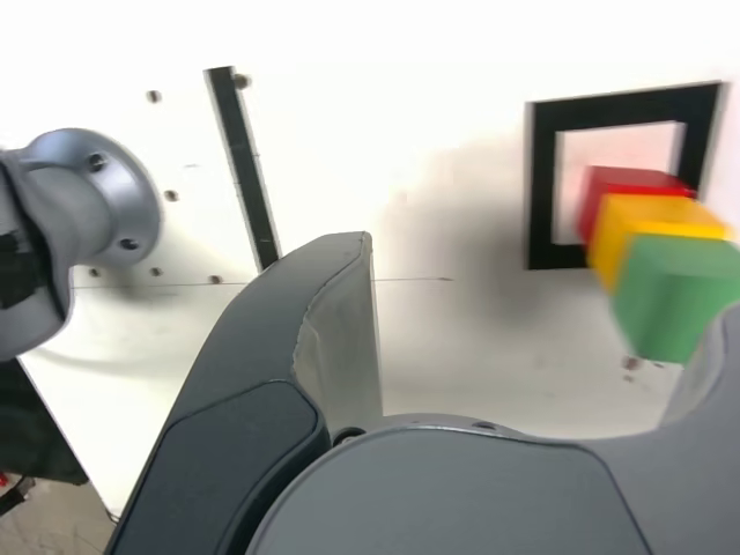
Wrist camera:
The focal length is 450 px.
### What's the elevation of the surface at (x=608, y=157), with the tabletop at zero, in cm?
0.0

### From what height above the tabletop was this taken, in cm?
28.3

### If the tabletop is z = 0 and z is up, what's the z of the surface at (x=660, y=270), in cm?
11.4

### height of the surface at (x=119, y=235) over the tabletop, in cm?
2.0

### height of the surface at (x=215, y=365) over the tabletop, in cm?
22.6

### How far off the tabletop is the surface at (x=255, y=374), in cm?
22.7

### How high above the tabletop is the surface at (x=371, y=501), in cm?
24.8

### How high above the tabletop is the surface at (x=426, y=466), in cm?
24.4

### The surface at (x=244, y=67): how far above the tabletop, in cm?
0.0

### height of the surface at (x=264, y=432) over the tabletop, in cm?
23.8

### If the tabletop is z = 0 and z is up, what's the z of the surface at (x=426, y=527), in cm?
25.1

